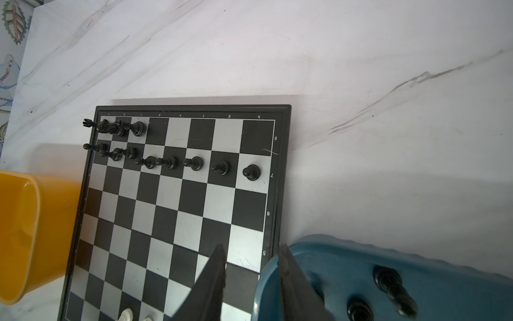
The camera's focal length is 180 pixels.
Question: Is the gripper situated to the left of the board at (155, 217)?
Answer: no

Question: Is the black pawn at (252, 171) on the right-hand or left-hand side of the board at (155, 217) in this picture?
Answer: right

Question: Does forward motion of 23 centimetres put the gripper's fingertips on the near side of the point level with the board at (155, 217)?
Answer: no

Question: Would the fingertips overshoot the black pawn at (252, 171) if the gripper advanced 20 centimetres?
Answer: yes

